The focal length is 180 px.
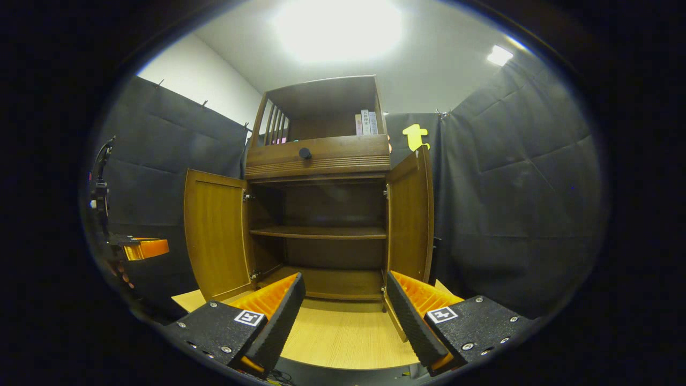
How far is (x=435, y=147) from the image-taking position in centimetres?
118.8

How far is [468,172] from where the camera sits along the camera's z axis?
0.87 m

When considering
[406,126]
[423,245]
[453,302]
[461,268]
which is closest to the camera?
[453,302]

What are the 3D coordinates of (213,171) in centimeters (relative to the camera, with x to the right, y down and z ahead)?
(-102.8, -22.6, 105.3)

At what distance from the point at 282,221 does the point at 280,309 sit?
34.07 inches

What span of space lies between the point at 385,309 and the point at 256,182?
28.99 inches

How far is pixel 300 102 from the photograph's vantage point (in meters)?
0.81

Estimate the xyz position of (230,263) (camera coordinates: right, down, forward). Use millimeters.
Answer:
(-421, 278, 491)

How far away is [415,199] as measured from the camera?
295mm

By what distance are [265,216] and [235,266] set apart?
30.4 centimetres

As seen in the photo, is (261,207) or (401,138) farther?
(401,138)

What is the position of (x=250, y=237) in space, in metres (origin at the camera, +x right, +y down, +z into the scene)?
(-0.380, 0.184, 0.609)

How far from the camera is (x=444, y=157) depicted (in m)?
1.13

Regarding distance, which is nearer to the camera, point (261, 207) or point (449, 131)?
point (261, 207)

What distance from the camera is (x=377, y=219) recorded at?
85.5 cm

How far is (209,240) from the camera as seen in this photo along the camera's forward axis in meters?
0.42

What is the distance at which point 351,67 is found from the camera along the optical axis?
5.062 feet

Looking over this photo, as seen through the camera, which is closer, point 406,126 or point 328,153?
point 328,153

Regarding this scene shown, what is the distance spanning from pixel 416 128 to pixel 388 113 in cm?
30.1

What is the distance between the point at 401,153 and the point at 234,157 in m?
1.43

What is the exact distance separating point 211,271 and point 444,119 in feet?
5.88

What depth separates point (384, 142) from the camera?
54.0 centimetres

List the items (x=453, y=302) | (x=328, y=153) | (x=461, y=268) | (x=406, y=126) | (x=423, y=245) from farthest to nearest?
(x=406, y=126) → (x=461, y=268) → (x=328, y=153) → (x=423, y=245) → (x=453, y=302)
